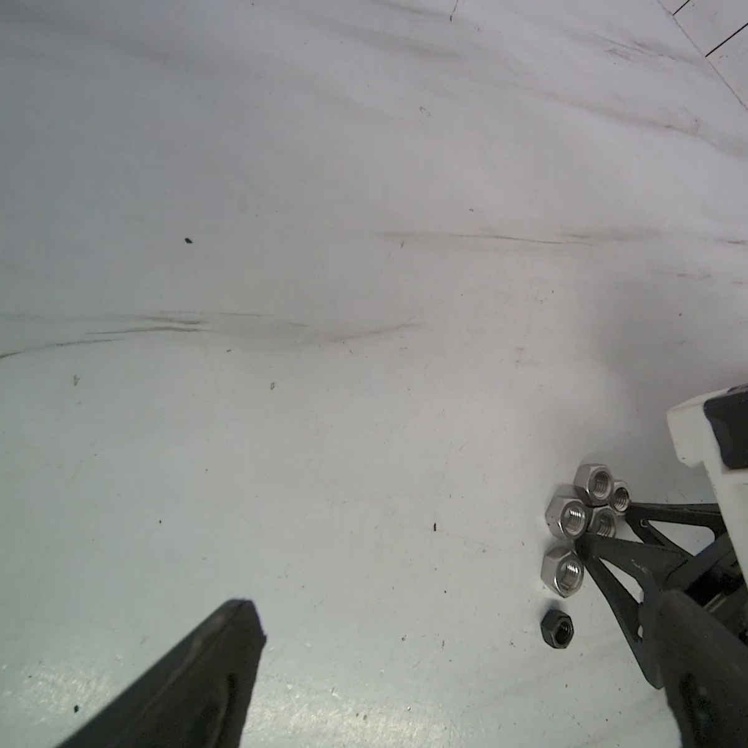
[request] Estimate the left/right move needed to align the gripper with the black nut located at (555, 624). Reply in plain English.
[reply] Best guess: 7.2 centimeters right.
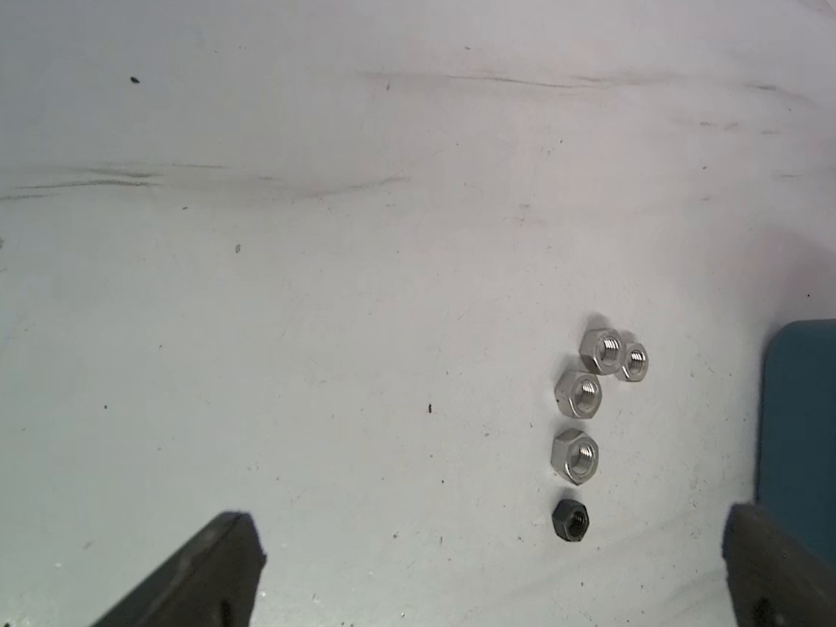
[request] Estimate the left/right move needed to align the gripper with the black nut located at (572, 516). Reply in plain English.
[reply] Best guess: 5.8 centimeters right.
